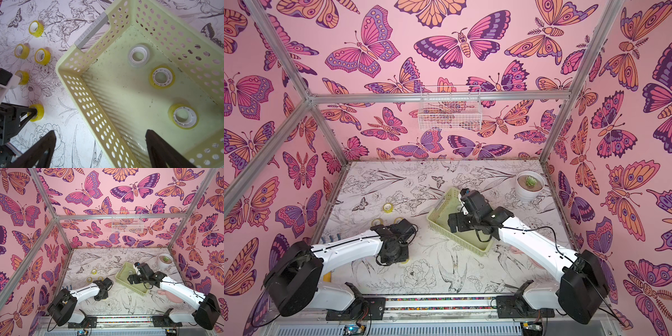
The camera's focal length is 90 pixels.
Please tell me the depth of the storage box at pixel [79, 90] as seen from the camera.
Options: 13 cm | 35 cm | 21 cm | 57 cm
Answer: 21 cm
If I'm looking through this camera, how far away is the surface at [122, 83]?
Options: 24 cm | 47 cm | 93 cm | 183 cm
Answer: 24 cm
how far the storage box at pixel [79, 90] from the surface at [187, 68]
Options: 10 cm | 22 cm | 5 cm
Answer: 22 cm
Which is more close to camera, the surface at [187, 68] or the surface at [103, 60]?
Options: the surface at [187, 68] | the surface at [103, 60]
Answer: the surface at [187, 68]
